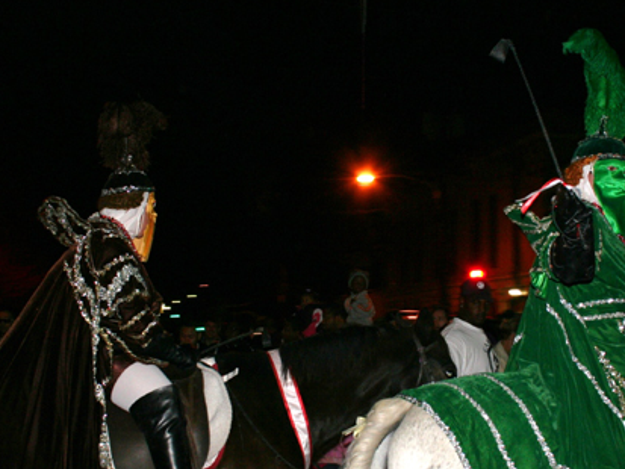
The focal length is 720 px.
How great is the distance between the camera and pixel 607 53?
139 inches

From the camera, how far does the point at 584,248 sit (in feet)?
9.97

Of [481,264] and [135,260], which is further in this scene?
[481,264]

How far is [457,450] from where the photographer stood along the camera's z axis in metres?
3.02

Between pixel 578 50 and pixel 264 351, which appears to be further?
pixel 264 351

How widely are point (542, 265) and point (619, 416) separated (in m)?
0.79

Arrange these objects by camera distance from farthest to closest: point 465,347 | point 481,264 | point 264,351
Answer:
point 481,264
point 465,347
point 264,351

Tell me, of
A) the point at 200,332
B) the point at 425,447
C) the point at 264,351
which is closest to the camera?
the point at 425,447

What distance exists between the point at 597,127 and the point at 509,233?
930 inches

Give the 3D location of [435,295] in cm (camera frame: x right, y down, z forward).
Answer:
(552, 276, 3190)

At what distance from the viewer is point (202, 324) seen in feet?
46.4

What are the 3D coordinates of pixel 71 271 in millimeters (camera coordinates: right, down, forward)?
(-1341, 211, 4160)

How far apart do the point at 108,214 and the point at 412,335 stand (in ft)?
6.88

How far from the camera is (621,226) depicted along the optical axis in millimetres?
3395

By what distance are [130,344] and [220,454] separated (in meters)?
0.83

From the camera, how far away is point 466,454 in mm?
3004

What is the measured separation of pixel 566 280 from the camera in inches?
122

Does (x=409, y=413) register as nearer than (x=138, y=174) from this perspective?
Yes

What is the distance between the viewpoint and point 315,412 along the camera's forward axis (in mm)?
4589

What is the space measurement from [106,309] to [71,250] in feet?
1.42

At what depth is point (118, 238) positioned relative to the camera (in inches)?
165

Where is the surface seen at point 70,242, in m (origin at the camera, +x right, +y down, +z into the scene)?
(-1.40, 0.05, 4.33)

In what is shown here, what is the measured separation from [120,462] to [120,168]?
5.80 feet
